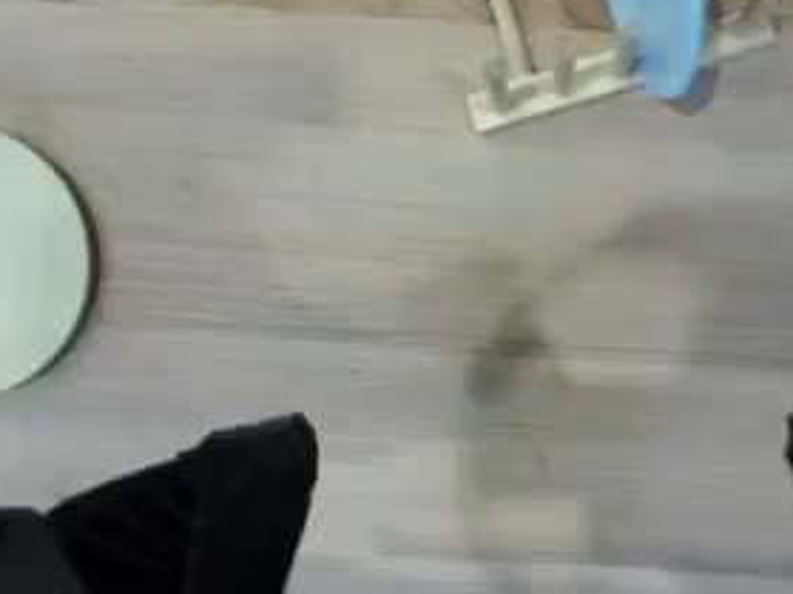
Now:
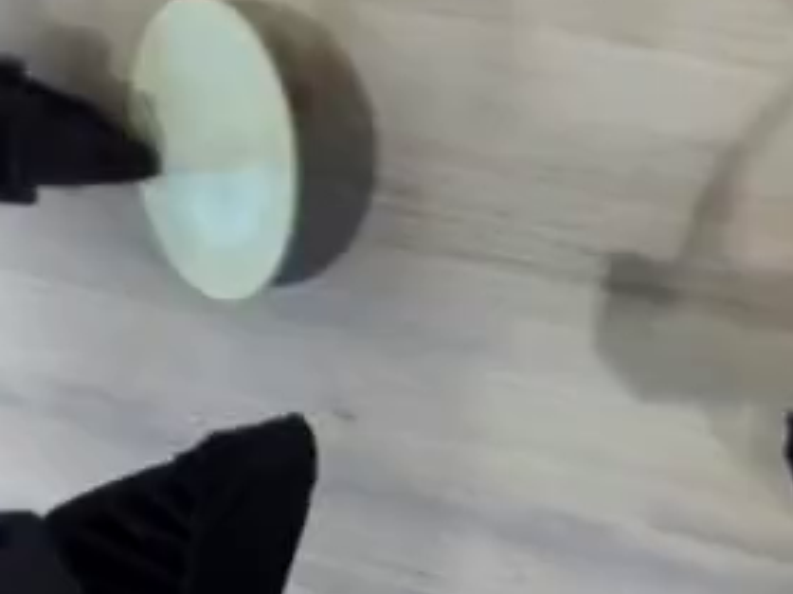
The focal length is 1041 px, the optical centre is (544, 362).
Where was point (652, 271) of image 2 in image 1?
[356, 315]
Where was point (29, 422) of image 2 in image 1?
out of view
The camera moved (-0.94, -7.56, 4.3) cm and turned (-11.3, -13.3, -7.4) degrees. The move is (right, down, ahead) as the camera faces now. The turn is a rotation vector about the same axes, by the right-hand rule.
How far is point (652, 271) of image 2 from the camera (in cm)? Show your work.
In image 1: (356, 315)
Lens distortion: small
With the camera's turn undone = (356, 315) rotated by (11.3, 13.3, 7.4) degrees = (619, 98)
Disparity in y = 98 - 271 = -173 px
Pixels from centre = 98 - 362 = -264 px
Depth = (focal length * move down - pixels from centre * move ahead) / disparity = (1041 * (-7.56) - (-264) * 4.3) / (-173) = (-7869.96 - (-1135.2)) / (-173) = -6734.76 / (-173) = 38.9 cm
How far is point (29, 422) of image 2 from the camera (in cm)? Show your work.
In image 1: out of view, so can't triangulate
Depth ≈ 48.1 cm
